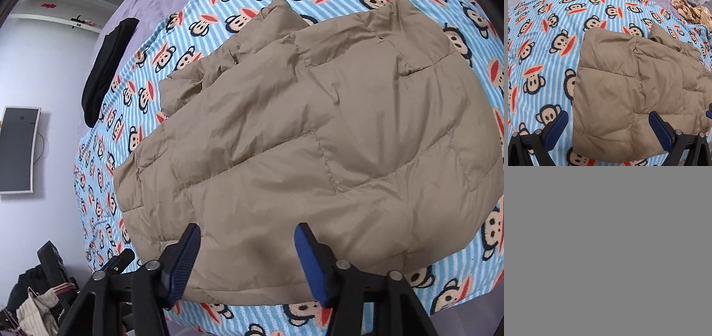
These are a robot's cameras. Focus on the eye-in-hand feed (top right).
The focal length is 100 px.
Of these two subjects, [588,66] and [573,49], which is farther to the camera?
[573,49]

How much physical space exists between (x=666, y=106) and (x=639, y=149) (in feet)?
0.314

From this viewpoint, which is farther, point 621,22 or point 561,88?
point 621,22

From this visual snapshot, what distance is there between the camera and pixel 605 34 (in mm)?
166

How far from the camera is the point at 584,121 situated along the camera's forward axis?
14.3cm

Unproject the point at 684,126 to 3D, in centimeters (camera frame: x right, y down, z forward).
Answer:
(16.4, 9.4, 14.6)

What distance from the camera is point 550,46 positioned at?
211mm

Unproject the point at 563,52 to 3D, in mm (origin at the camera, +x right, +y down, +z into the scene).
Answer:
(-118, -78, 214)

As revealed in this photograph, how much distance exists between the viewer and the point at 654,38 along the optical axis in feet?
0.743

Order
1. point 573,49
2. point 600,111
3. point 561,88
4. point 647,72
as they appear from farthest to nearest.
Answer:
point 573,49 > point 561,88 > point 647,72 > point 600,111

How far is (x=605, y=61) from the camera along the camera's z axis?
15.6 centimetres

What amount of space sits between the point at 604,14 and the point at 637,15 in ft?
0.431

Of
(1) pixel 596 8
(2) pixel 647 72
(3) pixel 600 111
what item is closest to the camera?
(3) pixel 600 111

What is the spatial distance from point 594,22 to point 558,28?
0.370ft

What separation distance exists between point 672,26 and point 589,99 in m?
0.521

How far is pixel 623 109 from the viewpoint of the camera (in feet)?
0.492

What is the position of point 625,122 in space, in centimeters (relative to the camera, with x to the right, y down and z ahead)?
(2.7, 6.8, 15.2)

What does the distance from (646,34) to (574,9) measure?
0.269 m

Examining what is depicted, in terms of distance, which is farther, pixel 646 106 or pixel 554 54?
pixel 554 54

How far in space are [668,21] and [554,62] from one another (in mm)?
540

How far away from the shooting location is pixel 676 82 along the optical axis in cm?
16.1

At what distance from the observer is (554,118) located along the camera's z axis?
184mm

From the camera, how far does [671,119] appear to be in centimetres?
15.5
